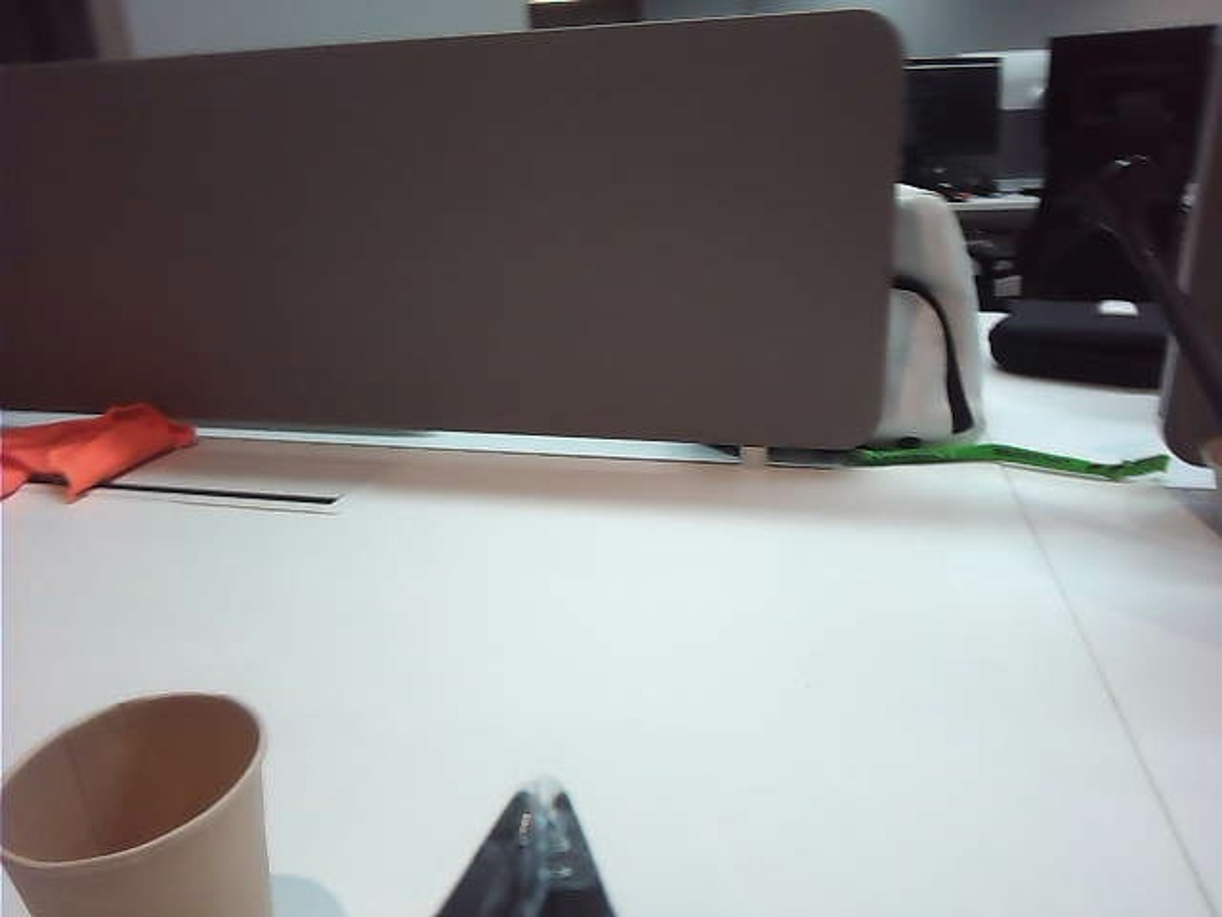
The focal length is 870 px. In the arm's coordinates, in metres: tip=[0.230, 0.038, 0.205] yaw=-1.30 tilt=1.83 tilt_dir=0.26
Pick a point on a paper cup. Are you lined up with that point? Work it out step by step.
Paper cup: at (134, 812)
Going straight down, the gripper lands: below the image
Error right in the image: about -0.161 m
Error up in the image: about 0.161 m
Image right, in the arm's axes = (cos(yaw), sin(yaw)) = (cos(-1.30), sin(-1.30)) = (0.267, -0.964)
Image up, in the arm's axes = (-sin(yaw), cos(yaw)) = (0.964, 0.267)
Move = error right * image right + error up * image up = -0.161 * (0.267, -0.964) + 0.161 * (0.964, 0.267) = (0.112, 0.198) m
Goal = tip + move = (0.230, 0.038) + (0.112, 0.198) = (0.342, 0.236) m
Distance to move = sqrt(0.112^2 + 0.198^2) = 0.227 m
Lined up (within 0.02 m)? 0.227 >= 0.02, so no
